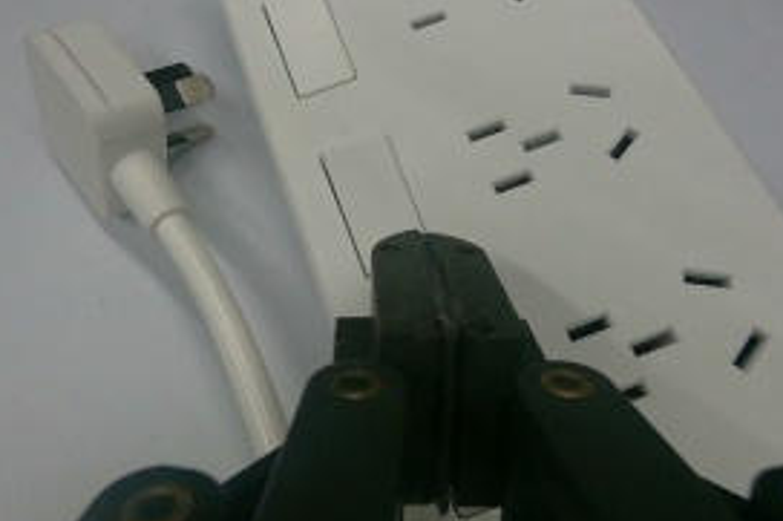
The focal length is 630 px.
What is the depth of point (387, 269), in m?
0.089
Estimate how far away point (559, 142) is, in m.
0.124
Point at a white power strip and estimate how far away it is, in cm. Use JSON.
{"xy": [485, 113], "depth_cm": 12.8}
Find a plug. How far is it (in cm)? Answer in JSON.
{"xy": [102, 102], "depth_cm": 12.7}
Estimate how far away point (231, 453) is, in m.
0.132
